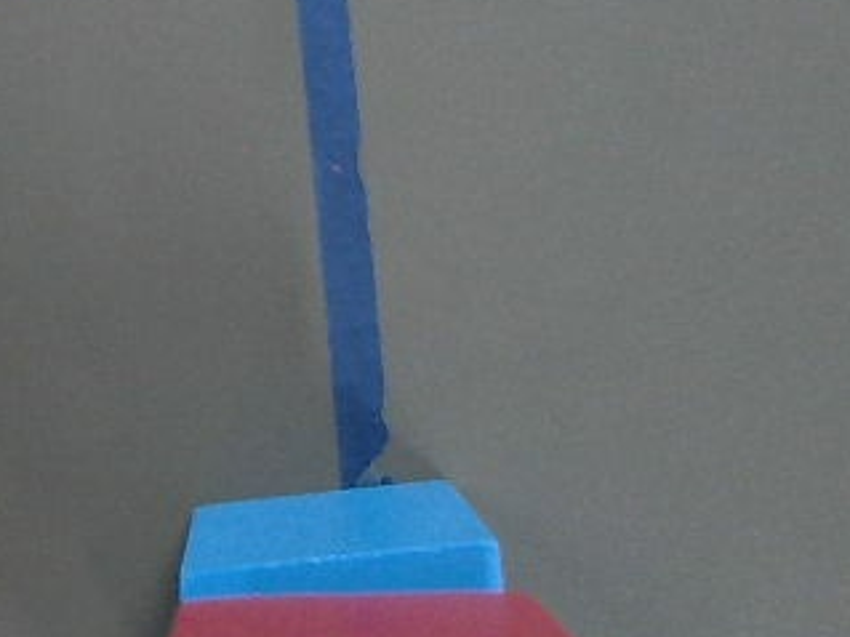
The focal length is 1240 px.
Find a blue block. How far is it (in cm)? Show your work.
Pixel: (419, 537)
Endpoints: (188, 545), (492, 534)
Apparent span = sqrt((492 - 188)^2 + (545 - 534)^2) = 304 px
Physical span: about 4.9 cm
Depth = focal length * physical span / apparent span = 1240 * 4.9 / 304 = 20.0 cm
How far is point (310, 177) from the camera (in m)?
0.236
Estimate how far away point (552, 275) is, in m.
0.237
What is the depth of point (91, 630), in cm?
23.1
